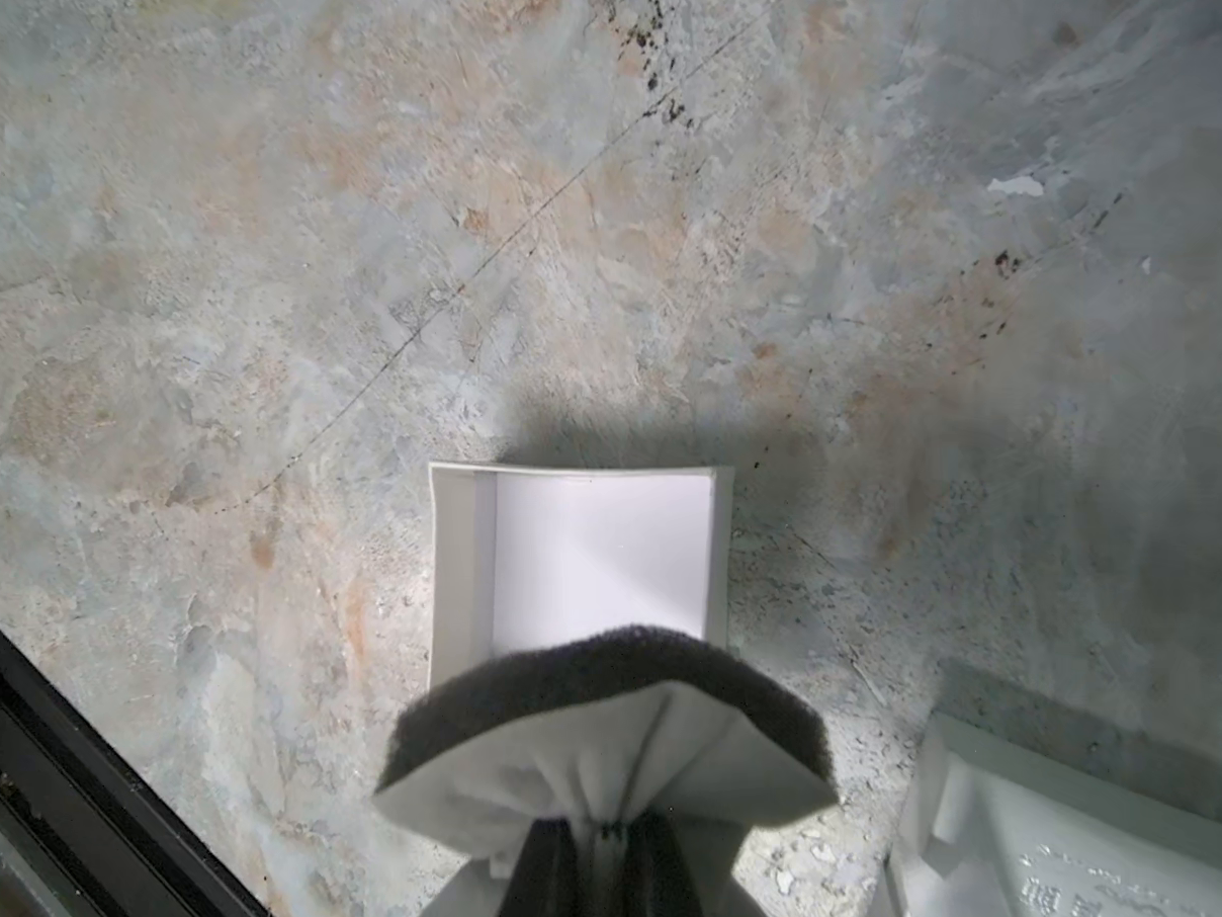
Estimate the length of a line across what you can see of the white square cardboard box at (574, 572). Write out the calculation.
Real size: about 8.1 cm
Edge pixels: (434, 573), (726, 572)
Size in the image = sqrt((726 - 434)^2 + (573 - 572)^2) = 292 px
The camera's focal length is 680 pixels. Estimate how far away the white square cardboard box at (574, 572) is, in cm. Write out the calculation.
Distance from the camera = focal length * real size / size in the image = 680 * 8.1 / 292 = 18.9 cm
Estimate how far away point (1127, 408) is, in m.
0.154
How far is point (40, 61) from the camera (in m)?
0.261
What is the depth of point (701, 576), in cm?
18.2
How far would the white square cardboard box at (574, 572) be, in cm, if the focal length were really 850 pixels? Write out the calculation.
Distance from the camera = focal length * real size / size in the image = 850 * 8.1 / 292 = 23.6 cm
